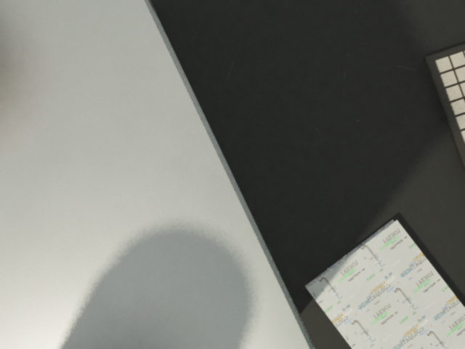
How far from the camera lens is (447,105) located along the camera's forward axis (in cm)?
74.6

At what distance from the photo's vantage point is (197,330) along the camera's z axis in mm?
277

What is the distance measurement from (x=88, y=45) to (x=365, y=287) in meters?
0.540

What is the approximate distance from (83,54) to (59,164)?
0.054 m

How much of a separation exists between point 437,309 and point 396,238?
0.099 meters

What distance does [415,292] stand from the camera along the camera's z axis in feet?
2.385

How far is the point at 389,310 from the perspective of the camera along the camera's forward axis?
2.385 ft

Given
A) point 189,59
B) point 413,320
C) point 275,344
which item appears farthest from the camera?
point 189,59

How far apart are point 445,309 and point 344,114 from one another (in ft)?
0.891

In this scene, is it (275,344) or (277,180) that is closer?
(275,344)

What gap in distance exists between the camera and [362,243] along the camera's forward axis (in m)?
0.753

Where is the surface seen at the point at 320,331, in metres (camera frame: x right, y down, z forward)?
(0.111, 0.199, 0.750)

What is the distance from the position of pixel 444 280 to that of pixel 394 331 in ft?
0.308

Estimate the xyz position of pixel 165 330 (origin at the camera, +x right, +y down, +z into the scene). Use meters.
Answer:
(-0.032, 0.073, 0.278)

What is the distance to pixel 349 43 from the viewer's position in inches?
30.26

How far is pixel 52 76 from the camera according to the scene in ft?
0.938

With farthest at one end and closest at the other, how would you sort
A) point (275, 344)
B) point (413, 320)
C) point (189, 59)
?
point (189, 59) → point (413, 320) → point (275, 344)

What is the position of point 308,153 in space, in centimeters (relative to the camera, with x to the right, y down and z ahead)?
(9.8, -2.8, 76.3)

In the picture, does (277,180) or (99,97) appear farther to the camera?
(277,180)

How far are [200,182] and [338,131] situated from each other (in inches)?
20.04

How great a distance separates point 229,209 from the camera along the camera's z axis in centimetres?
28.0

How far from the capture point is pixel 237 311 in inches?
10.91
